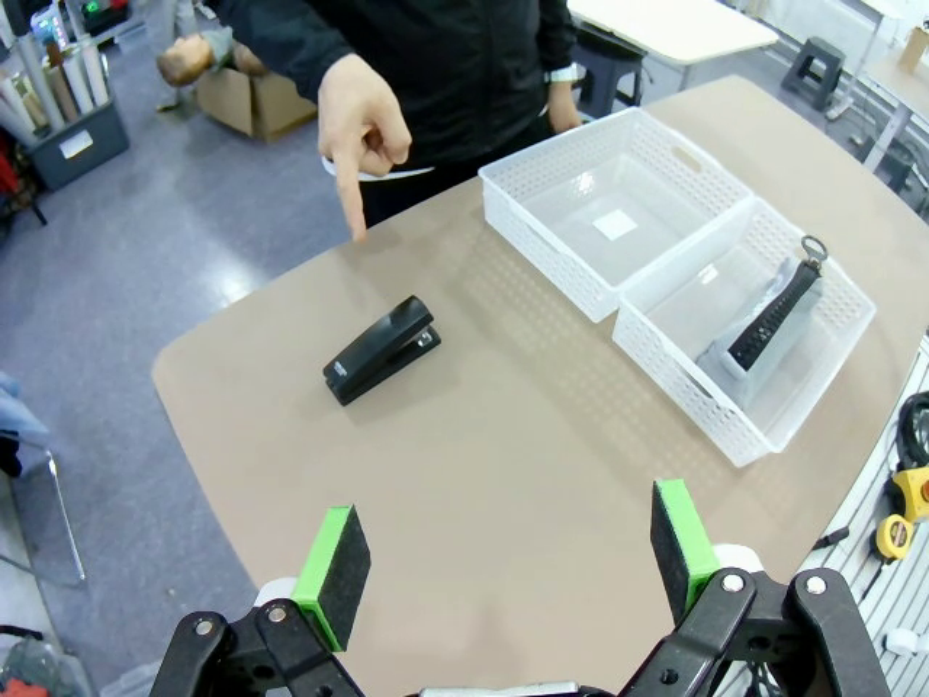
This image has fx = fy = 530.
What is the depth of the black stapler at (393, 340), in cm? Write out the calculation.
True size ≈ 11.4 cm
Edges: (328, 384), (431, 316)
Size in pixels = √((431 - 328)² + (384 - 316)²) = 123 px
Distance from the camera = focal length · true size / size in pixels = 530 · 11.4 / 123 = 49.1 cm
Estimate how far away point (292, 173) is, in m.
1.999
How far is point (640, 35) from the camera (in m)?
0.978
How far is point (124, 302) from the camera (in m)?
1.648
